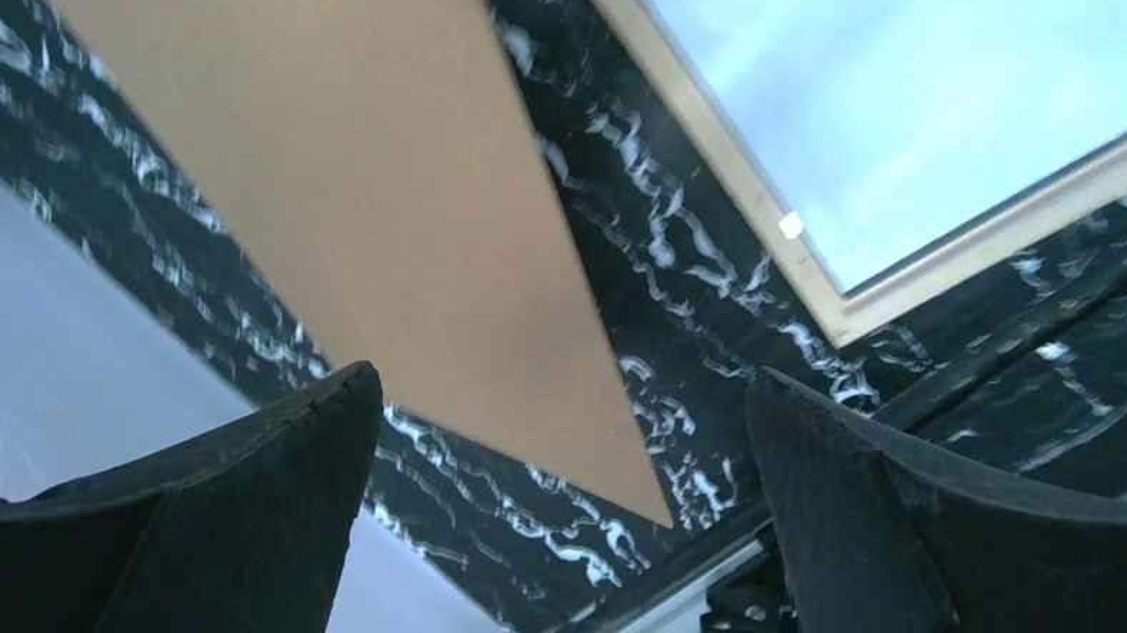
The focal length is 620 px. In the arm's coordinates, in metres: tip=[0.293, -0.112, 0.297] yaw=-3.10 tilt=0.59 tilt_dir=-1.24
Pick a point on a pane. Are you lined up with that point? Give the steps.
Pane: pixel (922, 72)
Spot straight below the gripper: (646, 193)
Error right in the picture ≈ 0.156 m
Error up in the picture ≈ 0.077 m
Picture right, in the arm's axes = (cos(yaw), sin(yaw)) = (cos(-3.10), sin(-3.10)) = (-0.999, -0.042)
Picture up, in the arm's axes = (-sin(yaw), cos(yaw)) = (0.042, -0.999)
Move = error right × picture right + error up × picture up = 0.156 × (-0.999, -0.042) + 0.077 × (0.042, -0.999) = (-0.153, -0.083) m
Goal = tip + move = (0.293, -0.112) + (-0.153, -0.083) = (0.140, -0.195) m
Length of the move = √((-0.153)² + (-0.083)²) = 0.174 m
Lined up (within 0.02 m)? 0.174 ≥ 0.02, so no
